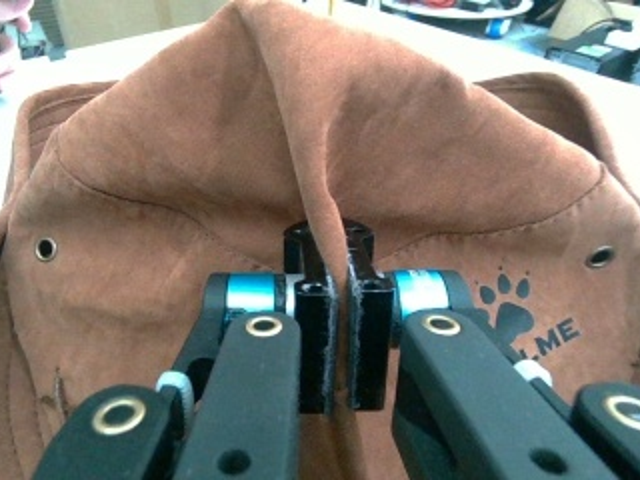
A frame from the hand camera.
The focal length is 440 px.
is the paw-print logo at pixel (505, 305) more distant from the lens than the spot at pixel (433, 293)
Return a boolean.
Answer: True
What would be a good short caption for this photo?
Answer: Robot gripper pinching brown fabric
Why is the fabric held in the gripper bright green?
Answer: The fabric isn't green; it's brown.
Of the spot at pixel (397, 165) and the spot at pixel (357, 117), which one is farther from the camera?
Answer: Of the spot at pixel (357, 117) and the spot at pixel (397, 165), the one with the larger depth is the spot at pixel (397, 165).
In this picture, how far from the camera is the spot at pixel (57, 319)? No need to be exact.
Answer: The depth of the spot at pixel (57, 319) is 14 cm.
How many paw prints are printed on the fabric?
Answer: One
